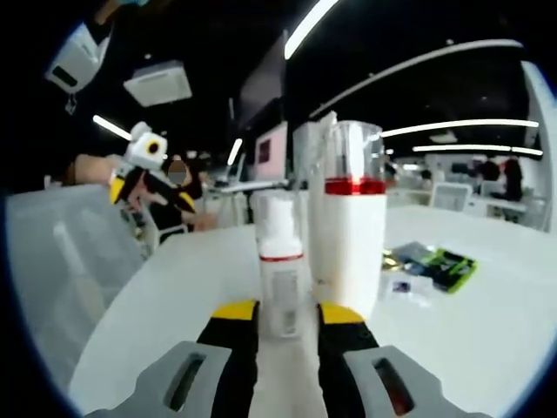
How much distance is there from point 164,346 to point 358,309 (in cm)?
17.3

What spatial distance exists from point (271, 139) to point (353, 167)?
76.4cm

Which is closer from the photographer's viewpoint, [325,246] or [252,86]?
[325,246]

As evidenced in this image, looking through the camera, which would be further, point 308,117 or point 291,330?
point 308,117

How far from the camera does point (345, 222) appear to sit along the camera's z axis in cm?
11.7

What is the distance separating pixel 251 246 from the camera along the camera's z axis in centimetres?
38.1

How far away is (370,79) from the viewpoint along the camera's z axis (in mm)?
2300

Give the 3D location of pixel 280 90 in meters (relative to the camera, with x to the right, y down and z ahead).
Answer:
(-0.030, -0.434, 0.517)

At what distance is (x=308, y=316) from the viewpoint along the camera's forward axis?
0.541 feet

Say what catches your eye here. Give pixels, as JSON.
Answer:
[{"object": "round white table", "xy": [487, 340]}]

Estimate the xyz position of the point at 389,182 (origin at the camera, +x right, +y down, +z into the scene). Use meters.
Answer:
(1.584, -0.569, 2.594)

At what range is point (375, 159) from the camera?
0.111 metres

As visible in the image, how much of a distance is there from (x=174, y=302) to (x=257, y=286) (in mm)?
111

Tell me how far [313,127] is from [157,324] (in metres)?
4.891

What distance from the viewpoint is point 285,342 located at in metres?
0.131

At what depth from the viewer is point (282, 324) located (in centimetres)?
12.3

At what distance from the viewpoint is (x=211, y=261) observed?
30.7cm

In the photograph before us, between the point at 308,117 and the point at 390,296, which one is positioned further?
the point at 308,117
